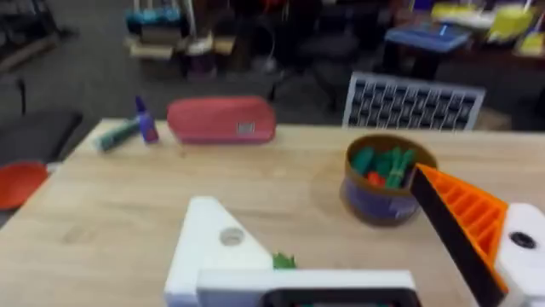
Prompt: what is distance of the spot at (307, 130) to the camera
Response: Approx. 730 mm.

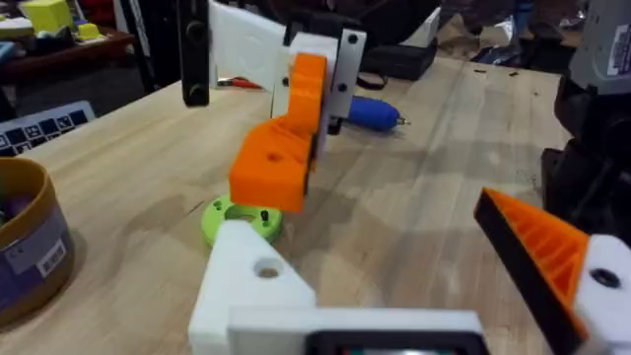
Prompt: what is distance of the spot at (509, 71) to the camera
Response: Approx. 821 mm.

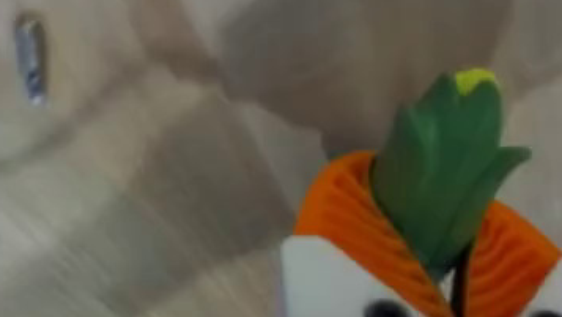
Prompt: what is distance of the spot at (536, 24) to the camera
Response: Approx. 203 mm.

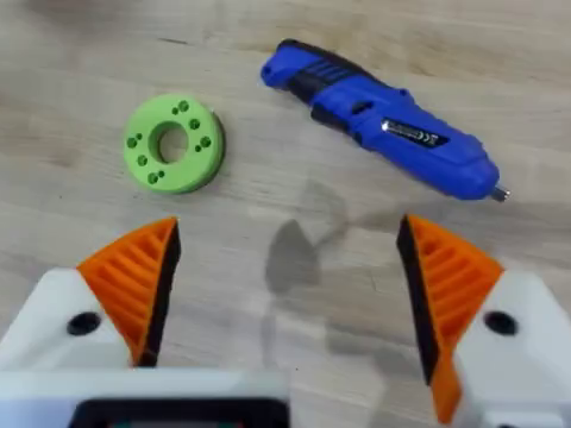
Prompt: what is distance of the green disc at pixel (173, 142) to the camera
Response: Approx. 400 mm.

